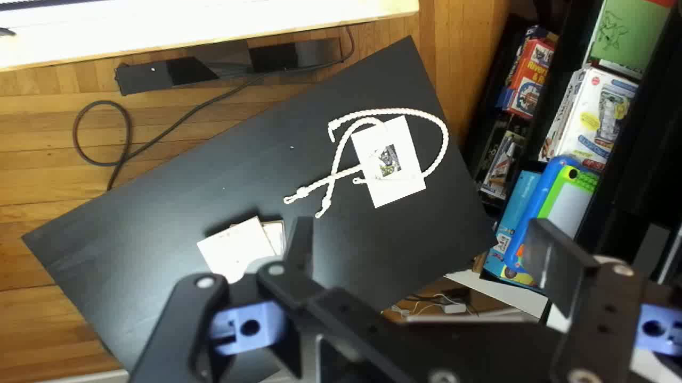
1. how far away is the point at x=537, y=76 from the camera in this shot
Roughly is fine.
It's roughly 1251 mm from the lens.
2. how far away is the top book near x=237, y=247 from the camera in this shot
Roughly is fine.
It's roughly 833 mm from the lens.
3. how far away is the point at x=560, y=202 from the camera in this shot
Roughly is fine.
It's roughly 1035 mm from the lens.
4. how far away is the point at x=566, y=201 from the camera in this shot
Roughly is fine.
It's roughly 1037 mm from the lens.
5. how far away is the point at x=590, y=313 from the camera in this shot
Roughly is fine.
It's roughly 90 mm from the lens.
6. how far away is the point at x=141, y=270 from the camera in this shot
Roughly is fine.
It's roughly 833 mm from the lens.
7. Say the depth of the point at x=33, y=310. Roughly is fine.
1265 mm.
